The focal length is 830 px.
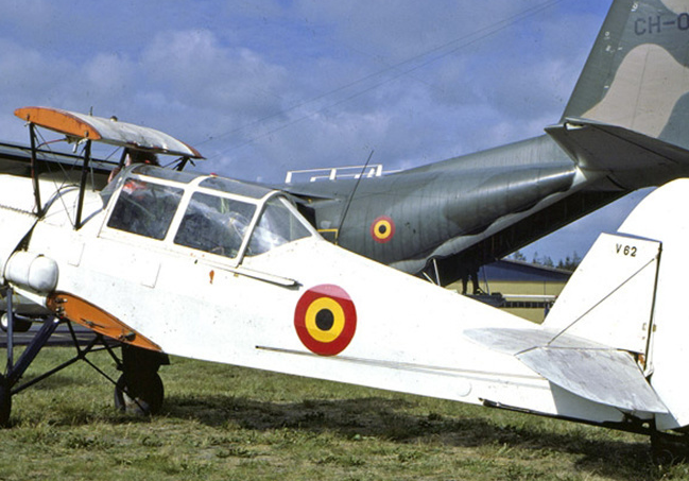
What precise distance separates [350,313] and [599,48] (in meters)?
9.00

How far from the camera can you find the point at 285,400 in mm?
9414

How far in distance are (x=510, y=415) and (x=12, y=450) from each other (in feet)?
15.2

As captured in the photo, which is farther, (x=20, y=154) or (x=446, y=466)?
(x=20, y=154)

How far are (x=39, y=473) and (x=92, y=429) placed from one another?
177 centimetres

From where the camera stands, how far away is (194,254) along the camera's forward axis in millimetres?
6854

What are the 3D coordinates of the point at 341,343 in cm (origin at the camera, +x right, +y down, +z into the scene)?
(-2, 77, 620)

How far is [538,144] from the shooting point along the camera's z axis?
48.7 ft

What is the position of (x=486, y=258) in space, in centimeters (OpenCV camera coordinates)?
(272, 34, 1588)

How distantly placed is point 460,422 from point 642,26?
7951 millimetres

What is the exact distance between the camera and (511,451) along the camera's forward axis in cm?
638

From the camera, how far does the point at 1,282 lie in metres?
7.76

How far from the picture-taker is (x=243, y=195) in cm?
699

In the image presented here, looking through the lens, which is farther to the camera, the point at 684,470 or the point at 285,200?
the point at 285,200

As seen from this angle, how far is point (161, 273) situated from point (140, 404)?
68.8 inches

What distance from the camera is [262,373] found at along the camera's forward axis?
12.4 m

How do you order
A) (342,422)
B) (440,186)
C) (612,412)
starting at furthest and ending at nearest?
1. (440,186)
2. (342,422)
3. (612,412)

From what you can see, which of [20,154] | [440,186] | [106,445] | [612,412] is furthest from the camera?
[440,186]

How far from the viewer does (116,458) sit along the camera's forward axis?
5.89 metres

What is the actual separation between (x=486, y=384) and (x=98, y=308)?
3438 mm

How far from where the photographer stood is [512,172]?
14.6m

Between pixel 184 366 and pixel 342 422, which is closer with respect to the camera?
pixel 342 422

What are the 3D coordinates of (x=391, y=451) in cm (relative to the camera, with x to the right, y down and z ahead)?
(36, 161, 634)
